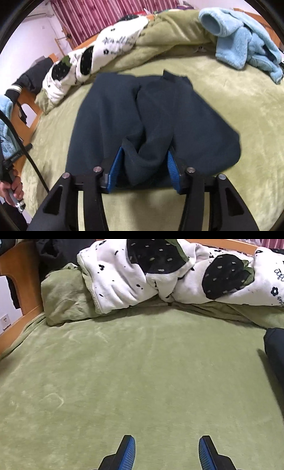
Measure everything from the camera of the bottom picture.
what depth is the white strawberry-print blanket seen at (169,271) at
Around 435 mm.
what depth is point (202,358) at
Around 341 mm.
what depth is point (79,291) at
Around 492 mm.
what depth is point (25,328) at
Around 509 mm.
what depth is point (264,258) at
Around 379 mm.
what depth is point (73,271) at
Around 472 mm.
